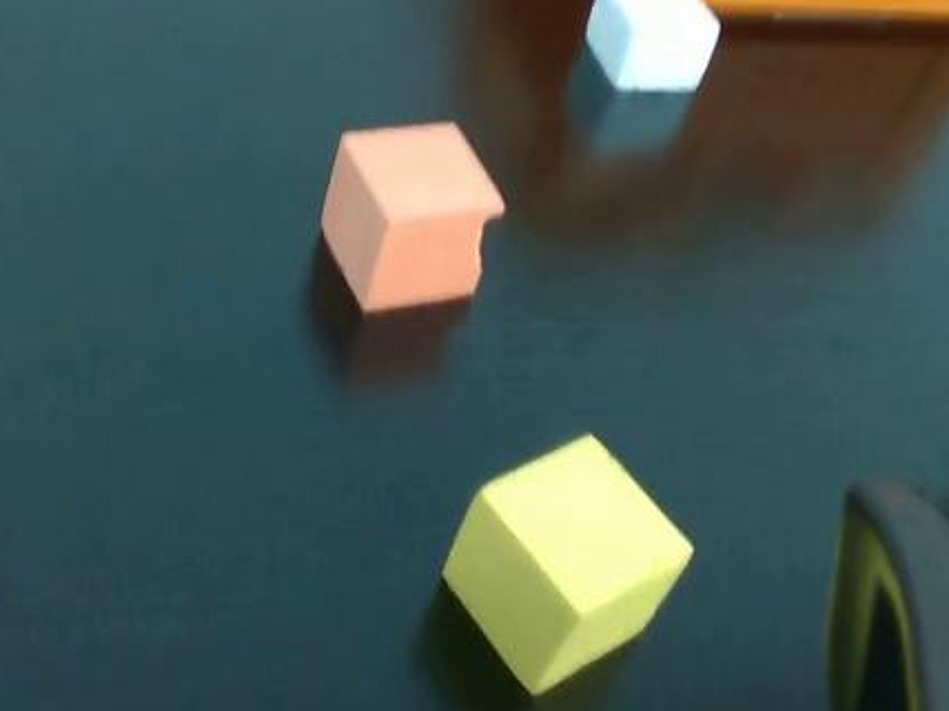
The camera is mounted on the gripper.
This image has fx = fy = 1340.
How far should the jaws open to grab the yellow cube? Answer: I'd estimate 2.0 inches.
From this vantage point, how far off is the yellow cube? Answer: Looks like 11.6 inches.
